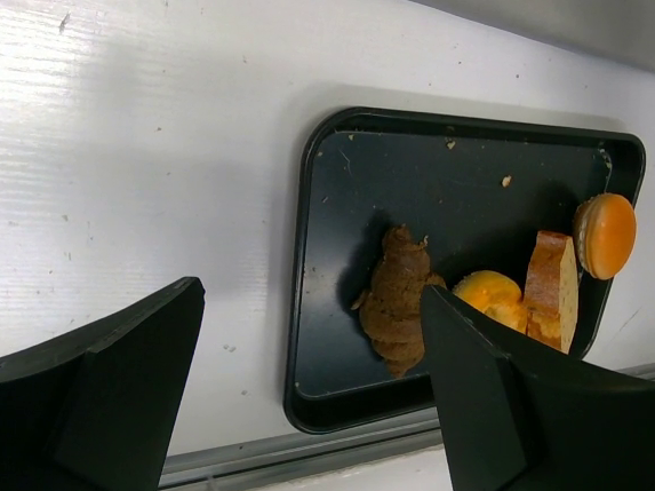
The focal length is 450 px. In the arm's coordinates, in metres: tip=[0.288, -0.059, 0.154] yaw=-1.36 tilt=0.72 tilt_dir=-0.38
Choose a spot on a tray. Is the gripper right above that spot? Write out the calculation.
Tray: pixel (381, 169)
Spot straight below the gripper: (214, 203)
Gap right in the picture ≈ 0.116 m
Gap up in the picture ≈ 0.013 m
Picture right, in the arm's axes = (cos(yaw), sin(yaw)) = (cos(-1.36), sin(-1.36)) = (0.209, -0.978)
Picture up, in the arm's axes = (-sin(yaw), cos(yaw)) = (0.978, 0.209)
Move = gap right · picture right + gap up · picture up = 0.116 · (0.209, -0.978) + 0.013 · (0.978, 0.209) = (0.037, -0.111) m
New position = tip + move = (0.288, -0.059) + (0.037, -0.111) = (0.325, -0.170) m
Distance to move = √(0.037² + (-0.111)²) = 0.117 m
Lined up (within 0.02 m)? 0.117 ≥ 0.02, so no
